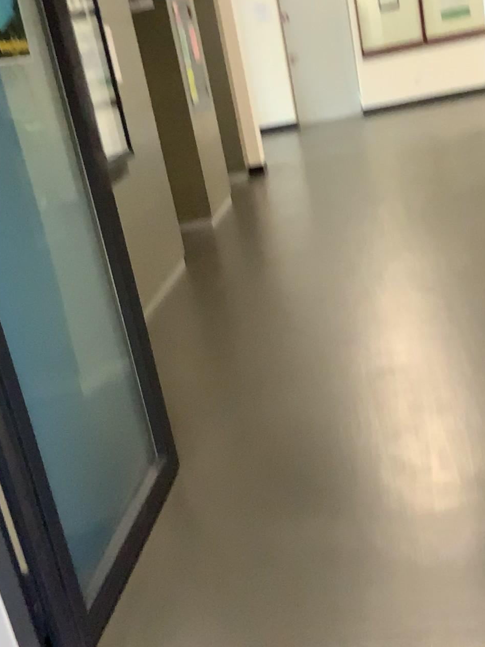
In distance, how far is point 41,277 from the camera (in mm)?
2106

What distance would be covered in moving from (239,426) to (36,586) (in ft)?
4.12

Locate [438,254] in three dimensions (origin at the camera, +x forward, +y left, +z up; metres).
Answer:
(4.65, -1.13, 0.40)

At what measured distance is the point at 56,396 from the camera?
6.95 ft

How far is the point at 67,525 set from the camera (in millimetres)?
2116

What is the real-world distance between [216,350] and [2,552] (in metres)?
2.15

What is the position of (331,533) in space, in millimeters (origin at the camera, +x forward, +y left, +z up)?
(2321, -253, -597)

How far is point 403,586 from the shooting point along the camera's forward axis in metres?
2.04

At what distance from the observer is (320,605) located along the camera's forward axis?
2037 millimetres

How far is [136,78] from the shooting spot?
4.91m

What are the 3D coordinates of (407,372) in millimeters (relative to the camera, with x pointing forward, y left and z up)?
(3225, -657, -196)

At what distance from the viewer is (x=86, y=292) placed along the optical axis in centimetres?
240

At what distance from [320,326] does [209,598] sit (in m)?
1.95

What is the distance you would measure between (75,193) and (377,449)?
4.18ft

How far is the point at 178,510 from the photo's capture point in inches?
102

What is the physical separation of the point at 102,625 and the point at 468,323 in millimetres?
2144

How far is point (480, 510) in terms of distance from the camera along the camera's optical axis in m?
2.28
